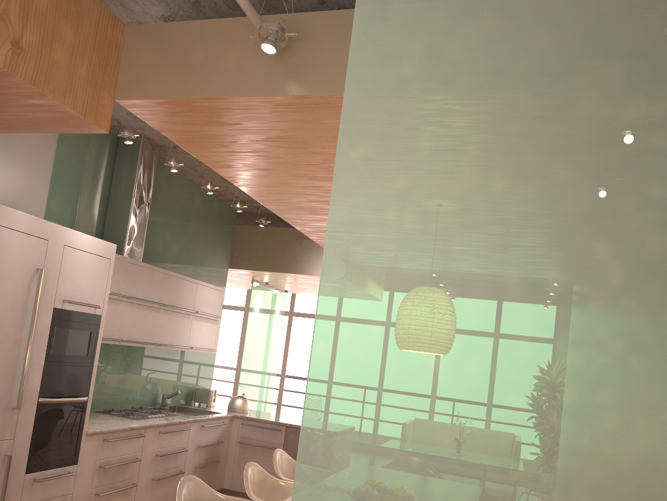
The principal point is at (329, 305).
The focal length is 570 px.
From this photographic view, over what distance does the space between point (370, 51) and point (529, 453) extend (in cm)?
97

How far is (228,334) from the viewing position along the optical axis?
40.0 ft

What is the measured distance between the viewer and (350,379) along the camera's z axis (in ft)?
4.18

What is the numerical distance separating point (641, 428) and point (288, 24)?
7.62 ft

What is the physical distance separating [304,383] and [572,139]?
1058 cm

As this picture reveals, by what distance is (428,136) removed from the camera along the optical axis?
4.23ft

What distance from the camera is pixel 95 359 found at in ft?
13.7

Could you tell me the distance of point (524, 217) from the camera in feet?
3.95

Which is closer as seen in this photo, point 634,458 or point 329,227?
point 634,458

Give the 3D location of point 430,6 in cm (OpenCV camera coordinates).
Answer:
(23, -69, 133)

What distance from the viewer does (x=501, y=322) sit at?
1.19 m

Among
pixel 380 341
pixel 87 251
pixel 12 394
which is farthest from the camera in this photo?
pixel 87 251

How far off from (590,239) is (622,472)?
0.46 meters

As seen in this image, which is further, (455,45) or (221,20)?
(221,20)

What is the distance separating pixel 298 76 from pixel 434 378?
6.11 ft

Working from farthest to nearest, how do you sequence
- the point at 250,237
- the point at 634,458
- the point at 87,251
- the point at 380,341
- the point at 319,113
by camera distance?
the point at 250,237 → the point at 87,251 → the point at 319,113 → the point at 380,341 → the point at 634,458

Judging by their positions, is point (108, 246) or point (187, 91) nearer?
point (187, 91)

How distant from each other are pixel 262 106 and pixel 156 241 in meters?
3.49

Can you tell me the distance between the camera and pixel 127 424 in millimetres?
4715

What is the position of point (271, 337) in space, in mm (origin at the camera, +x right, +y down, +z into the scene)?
(-907, 486, 8980)

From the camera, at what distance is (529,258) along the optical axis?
119 cm

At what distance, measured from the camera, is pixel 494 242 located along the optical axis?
1216mm

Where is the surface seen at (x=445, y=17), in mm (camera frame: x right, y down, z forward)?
(266, -657, 1311)
